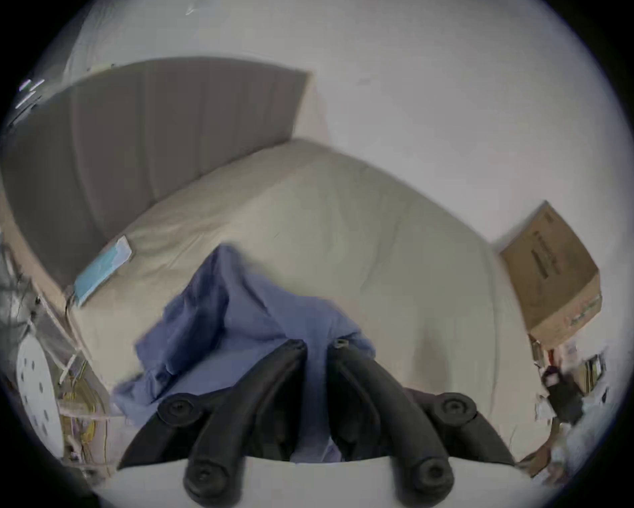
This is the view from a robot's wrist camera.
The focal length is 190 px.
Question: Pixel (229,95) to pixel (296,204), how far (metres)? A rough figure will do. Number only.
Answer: 0.39

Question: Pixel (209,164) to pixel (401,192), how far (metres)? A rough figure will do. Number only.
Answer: 0.78

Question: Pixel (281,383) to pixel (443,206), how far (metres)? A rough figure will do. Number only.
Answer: 1.14

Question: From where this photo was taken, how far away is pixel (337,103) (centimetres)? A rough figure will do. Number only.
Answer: 75

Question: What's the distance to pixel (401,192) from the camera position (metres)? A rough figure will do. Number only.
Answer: 0.79

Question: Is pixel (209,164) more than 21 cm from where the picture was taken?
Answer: Yep.

